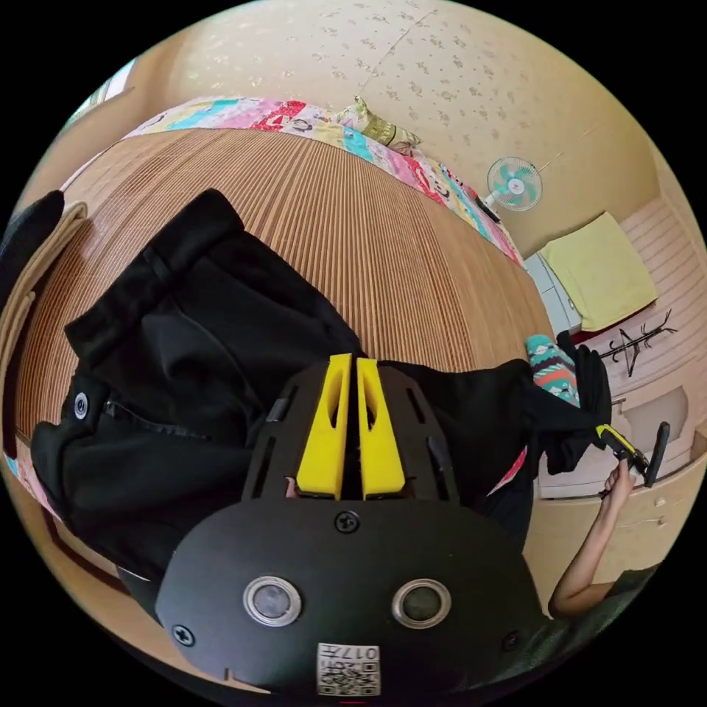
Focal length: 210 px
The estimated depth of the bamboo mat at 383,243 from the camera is 35.1 centimetres.
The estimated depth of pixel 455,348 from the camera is 35.4 centimetres.
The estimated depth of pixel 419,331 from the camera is 32.2 centimetres.
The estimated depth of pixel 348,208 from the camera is 34.2 centimetres.
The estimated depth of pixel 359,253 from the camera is 31.1 centimetres.
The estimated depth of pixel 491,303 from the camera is 50.1 centimetres.
